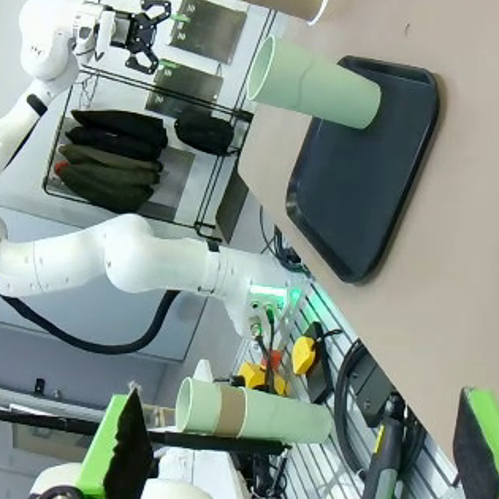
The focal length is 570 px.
Q1. How long is the green cup?
(A) 255 millimetres
(B) 173 millimetres
(C) 378 millimetres
A1. (B) 173 millimetres

Q2. Can I get the width of the green cup?
(A) 72 millimetres
(B) 142 millimetres
A2. (A) 72 millimetres

Q3. Tell me the distance from the viewpoint to the green cup.
(A) 667 millimetres
(B) 957 millimetres
A3. (A) 667 millimetres

